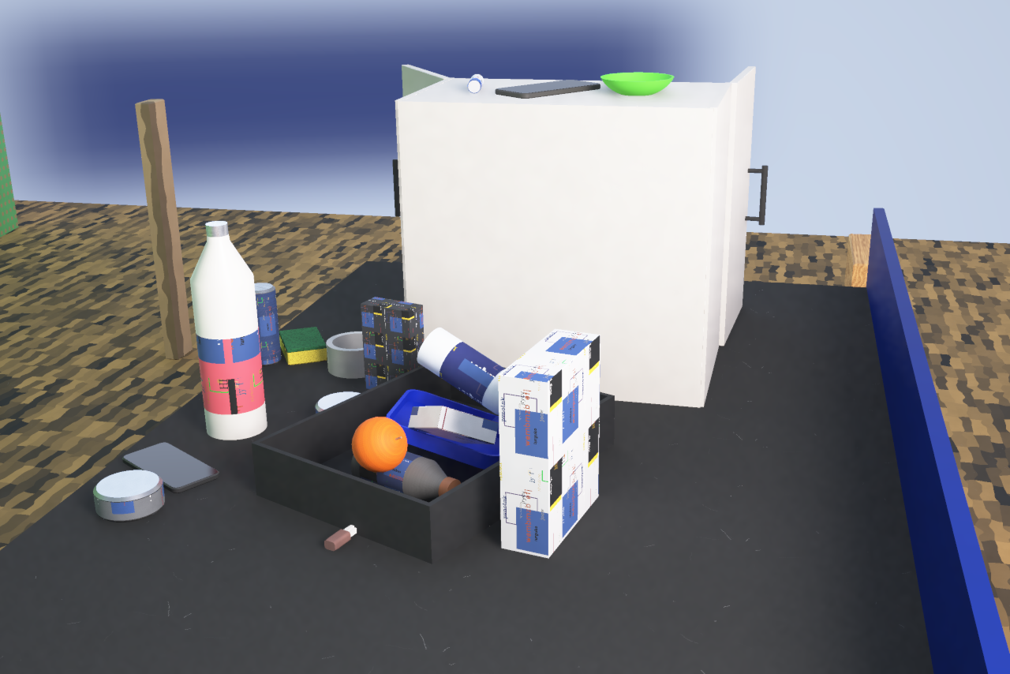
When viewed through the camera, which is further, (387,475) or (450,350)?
(450,350)

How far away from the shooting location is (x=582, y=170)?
1.694 metres

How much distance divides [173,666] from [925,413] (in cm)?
87.2

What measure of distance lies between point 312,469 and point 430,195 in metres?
0.520

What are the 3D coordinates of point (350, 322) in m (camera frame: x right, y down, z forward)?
(-0.289, -0.027, 2.174)

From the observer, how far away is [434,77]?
2.019 meters

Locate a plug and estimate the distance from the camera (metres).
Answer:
(340, 538), 1.385 metres

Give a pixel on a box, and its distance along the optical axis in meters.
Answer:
(453, 424), 1.469 meters

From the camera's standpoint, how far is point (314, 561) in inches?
53.50

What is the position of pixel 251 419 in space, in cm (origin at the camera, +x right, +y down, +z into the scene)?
(-36.8, 12.0, 168.6)

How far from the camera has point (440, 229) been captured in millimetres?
1780

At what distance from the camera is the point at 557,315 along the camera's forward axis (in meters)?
1.779

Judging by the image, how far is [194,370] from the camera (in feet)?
13.994

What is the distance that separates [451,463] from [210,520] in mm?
331

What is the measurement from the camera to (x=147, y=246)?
5.934 meters

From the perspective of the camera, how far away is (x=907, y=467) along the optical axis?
1.466 metres

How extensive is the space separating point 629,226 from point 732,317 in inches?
18.52

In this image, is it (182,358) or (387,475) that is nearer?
(387,475)
